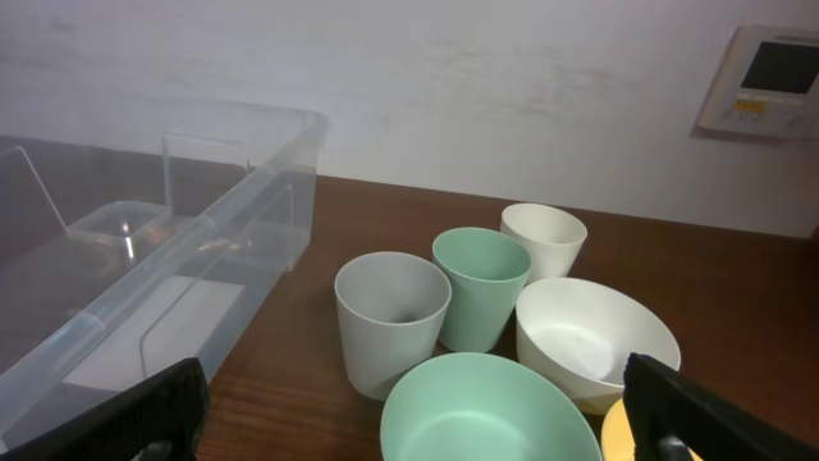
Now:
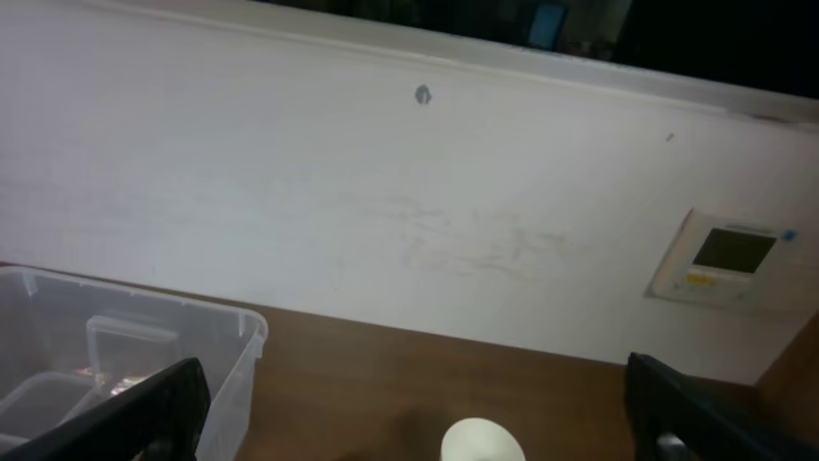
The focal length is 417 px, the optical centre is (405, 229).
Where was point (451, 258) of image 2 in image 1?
[493, 104]
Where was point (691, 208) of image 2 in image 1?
[740, 25]
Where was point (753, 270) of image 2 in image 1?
[805, 90]
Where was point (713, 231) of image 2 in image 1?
[762, 45]
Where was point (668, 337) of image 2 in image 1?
[715, 183]
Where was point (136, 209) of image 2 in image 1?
[193, 73]
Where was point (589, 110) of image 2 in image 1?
out of view
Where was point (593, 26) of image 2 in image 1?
out of view
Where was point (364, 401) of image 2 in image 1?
[417, 230]
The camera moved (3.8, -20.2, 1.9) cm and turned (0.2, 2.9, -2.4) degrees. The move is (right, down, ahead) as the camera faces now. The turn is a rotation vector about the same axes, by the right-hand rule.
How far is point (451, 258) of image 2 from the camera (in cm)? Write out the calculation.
In image 1: (493, 104)
Lens distortion: small
With the camera's turn undone = (493, 104) rotated by (-0.2, -2.9, 2.4) degrees = (476, 110)
Shift in y = 110 - 258 = -148 px
Pixels from centre = 110 - 229 = -119 px
Depth = (focal length * move down - pixels from centre * move ahead) / shift = (417 * (-20.2) - (-119) * 1.9) / (-148) = (-8423.4 - (-226.1)) / (-148) = -8197.3 / (-148) = 55.4 cm
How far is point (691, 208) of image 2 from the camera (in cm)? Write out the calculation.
In image 1: (740, 25)
Lens distortion: small
With the camera's turn undone = (740, 25) rotated by (-0.2, -2.9, 2.4) degrees = (714, 48)
Shift in y = 48 - 208 = -160 px
Pixels from centre = 48 - 229 = -181 px
Depth = (focal length * move down - pixels from centre * move ahead) / shift = (417 * (-20.2) - (-181) * 1.9) / (-160) = (-8423.4 - (-343.9)) / (-160) = -8079.5 / (-160) = 50.5 cm
